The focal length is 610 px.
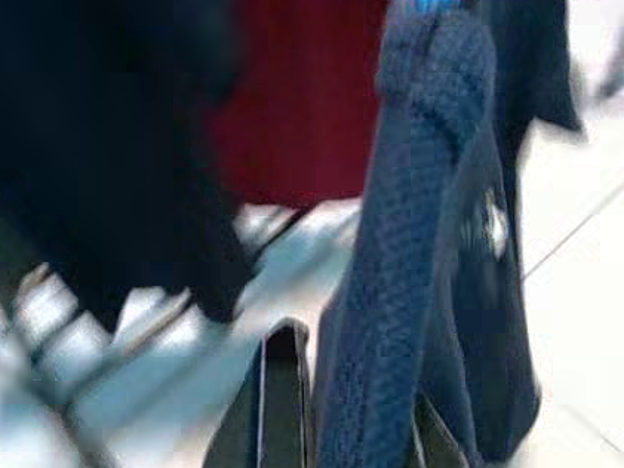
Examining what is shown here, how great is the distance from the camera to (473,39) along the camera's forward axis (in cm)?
7.2

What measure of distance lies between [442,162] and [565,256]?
0.975 metres

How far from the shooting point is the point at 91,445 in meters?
0.882

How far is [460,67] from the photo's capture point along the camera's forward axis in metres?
0.070

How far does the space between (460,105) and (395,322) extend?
26 millimetres

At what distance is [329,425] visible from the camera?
0.224 feet

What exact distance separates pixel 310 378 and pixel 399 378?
0.026 m

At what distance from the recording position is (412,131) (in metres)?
0.068

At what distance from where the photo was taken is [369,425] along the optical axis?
2.61 inches

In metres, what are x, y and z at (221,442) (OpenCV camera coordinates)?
(-0.011, 0.026, 0.073)

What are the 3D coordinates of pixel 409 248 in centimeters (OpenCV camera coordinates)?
(1.1, 0.2, 6.7)

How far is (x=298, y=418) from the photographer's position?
0.247ft

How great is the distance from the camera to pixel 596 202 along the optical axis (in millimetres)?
1015

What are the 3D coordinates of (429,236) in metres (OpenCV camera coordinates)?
(0.013, 0.000, 0.068)

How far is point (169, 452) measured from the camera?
34.00 inches
